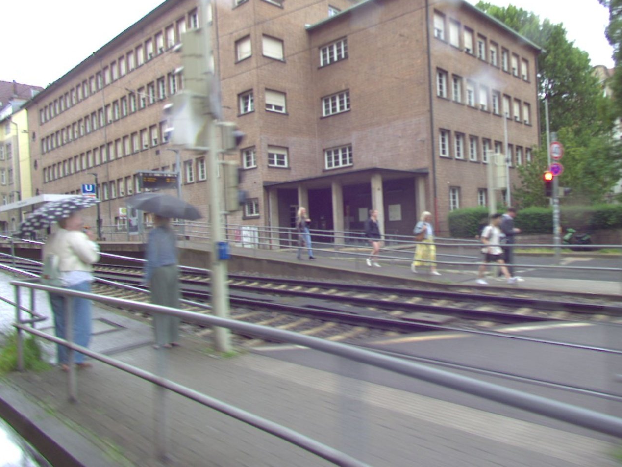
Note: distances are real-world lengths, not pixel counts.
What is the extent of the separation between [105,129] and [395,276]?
41673 millimetres

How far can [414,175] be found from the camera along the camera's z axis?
85.2 feet

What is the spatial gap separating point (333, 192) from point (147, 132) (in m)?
17.7

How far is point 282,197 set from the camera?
1222 inches

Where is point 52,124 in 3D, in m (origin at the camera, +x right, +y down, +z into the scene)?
(-28.51, -11.81, 58.18)

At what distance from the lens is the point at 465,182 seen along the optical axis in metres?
29.2

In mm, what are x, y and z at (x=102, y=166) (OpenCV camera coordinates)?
(-19403, -6169, 48561)

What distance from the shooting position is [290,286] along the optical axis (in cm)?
1376

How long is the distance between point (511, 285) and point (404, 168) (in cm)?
1809

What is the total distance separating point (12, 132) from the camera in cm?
7001

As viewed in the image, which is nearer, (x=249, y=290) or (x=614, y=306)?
(x=614, y=306)

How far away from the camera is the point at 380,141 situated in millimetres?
29099

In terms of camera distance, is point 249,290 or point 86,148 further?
point 86,148

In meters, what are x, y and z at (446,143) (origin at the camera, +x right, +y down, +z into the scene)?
(8.14, -5.21, 28.43)

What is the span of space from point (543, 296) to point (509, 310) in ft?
4.15

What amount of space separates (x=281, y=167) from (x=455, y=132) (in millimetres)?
13330

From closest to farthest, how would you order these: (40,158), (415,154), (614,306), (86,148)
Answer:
1. (614,306)
2. (415,154)
3. (86,148)
4. (40,158)

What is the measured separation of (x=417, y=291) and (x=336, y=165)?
2468 centimetres

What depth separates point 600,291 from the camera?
8972 mm

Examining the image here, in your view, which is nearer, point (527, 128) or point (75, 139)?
point (527, 128)

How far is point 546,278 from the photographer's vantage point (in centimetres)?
1173

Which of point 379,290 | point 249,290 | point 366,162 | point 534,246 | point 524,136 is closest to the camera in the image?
point 534,246

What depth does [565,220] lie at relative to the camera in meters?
24.0
